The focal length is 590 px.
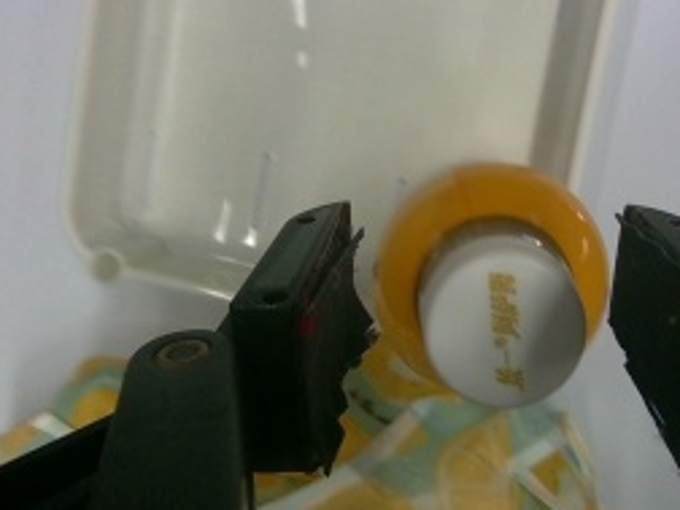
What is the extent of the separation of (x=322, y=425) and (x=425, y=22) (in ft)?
0.694

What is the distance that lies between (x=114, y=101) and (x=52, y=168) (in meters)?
0.056

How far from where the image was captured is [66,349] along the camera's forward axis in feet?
1.035

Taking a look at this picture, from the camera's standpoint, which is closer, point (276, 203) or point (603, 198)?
point (603, 198)

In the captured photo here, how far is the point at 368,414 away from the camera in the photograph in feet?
0.765

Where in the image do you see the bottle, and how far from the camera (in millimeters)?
(495, 300), 94 millimeters

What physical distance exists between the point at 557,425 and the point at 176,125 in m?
0.214

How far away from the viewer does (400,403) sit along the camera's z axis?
0.780 feet

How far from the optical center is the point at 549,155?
0.248 m

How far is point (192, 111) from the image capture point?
0.278 metres

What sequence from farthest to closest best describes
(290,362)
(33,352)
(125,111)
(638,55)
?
1. (33,352)
2. (125,111)
3. (638,55)
4. (290,362)

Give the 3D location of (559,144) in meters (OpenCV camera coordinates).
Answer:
(0.097, -0.049, 0.246)

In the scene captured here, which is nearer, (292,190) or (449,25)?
(449,25)

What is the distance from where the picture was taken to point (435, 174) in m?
0.259

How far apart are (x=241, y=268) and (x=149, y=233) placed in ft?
0.151

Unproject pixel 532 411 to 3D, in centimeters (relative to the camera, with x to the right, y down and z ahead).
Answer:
(7.9, 6.4, 23.4)

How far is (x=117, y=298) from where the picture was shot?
0.305 metres

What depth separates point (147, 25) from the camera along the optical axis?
0.892ft
